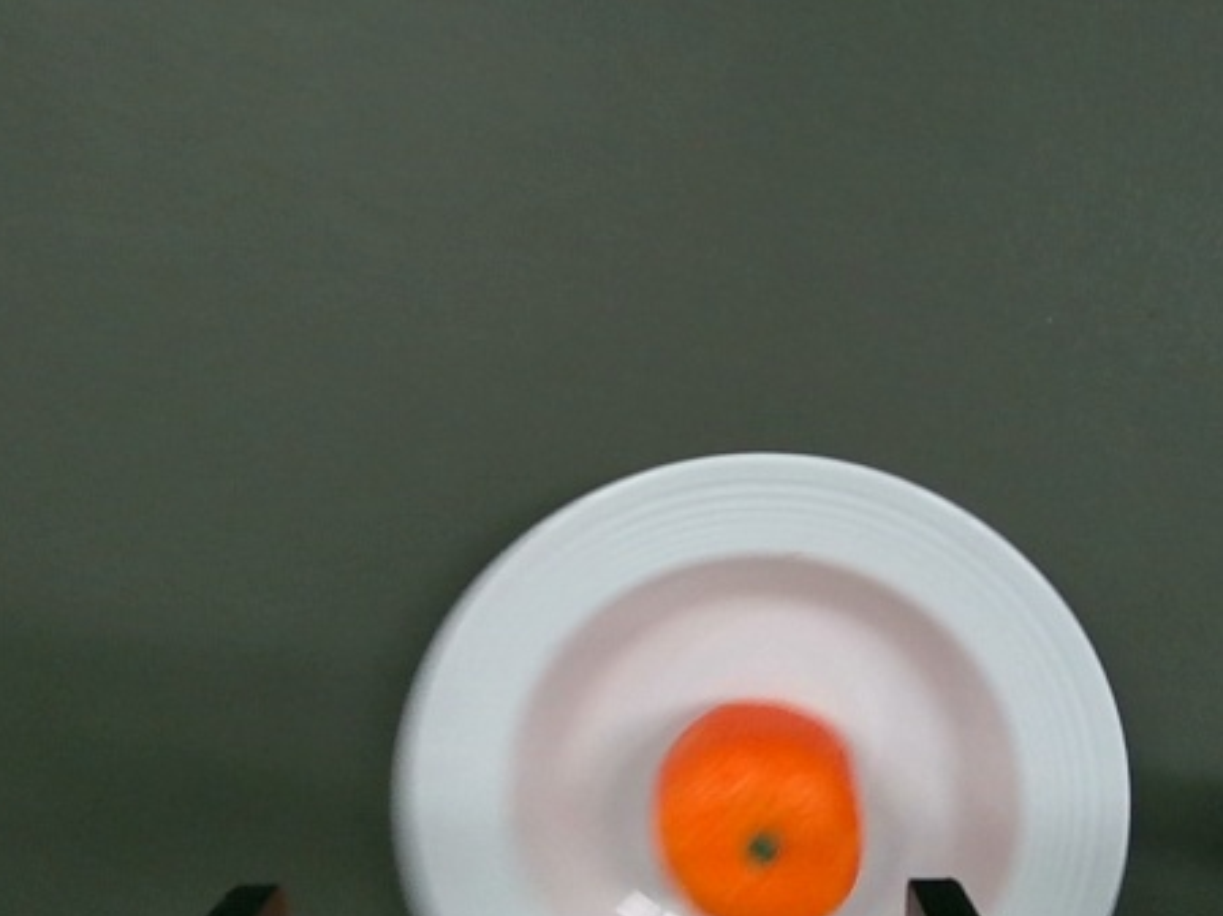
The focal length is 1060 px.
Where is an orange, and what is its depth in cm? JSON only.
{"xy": [754, 792], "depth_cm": 29.3}
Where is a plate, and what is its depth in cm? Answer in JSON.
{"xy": [827, 588], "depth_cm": 32.3}
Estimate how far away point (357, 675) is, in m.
0.356
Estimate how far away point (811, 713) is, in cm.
33.8
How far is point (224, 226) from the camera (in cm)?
33.7
